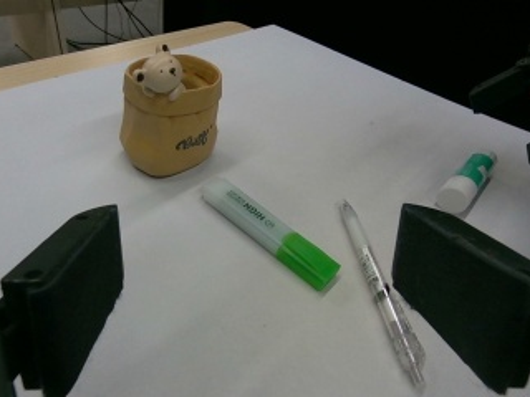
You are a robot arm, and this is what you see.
How wide does the hand have to open to take the highlighter at (302, 257)?
0.022 m
Measure longest side of the highlighter at (302, 257).
0.118 m
